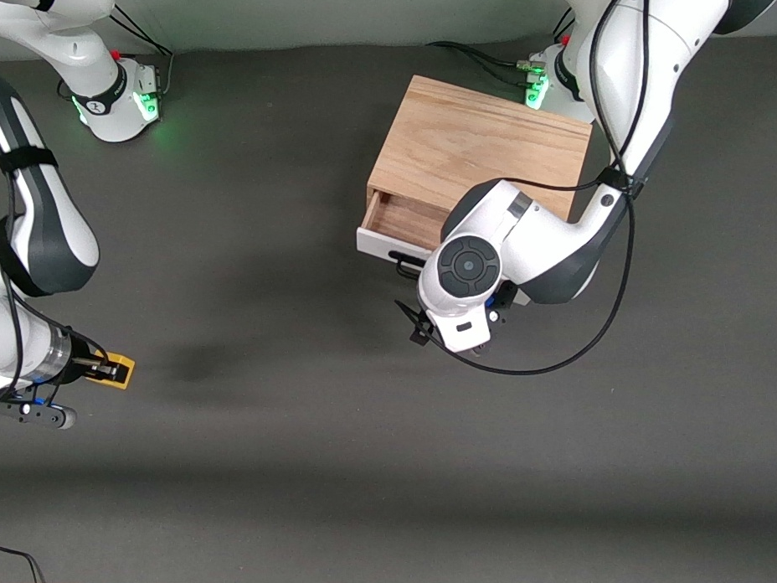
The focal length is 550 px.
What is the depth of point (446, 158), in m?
0.970
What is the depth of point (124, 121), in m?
1.223
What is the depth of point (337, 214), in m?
1.180
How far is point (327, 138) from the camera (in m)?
1.237
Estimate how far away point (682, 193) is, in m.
1.160
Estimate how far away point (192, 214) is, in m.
1.193
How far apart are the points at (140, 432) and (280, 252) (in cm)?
45.0
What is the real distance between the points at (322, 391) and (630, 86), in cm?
70.5
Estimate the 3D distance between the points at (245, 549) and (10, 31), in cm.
100.2
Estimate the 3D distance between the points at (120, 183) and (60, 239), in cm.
66.0
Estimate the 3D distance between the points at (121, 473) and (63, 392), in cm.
20.4
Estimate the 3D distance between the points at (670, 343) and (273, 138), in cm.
92.3
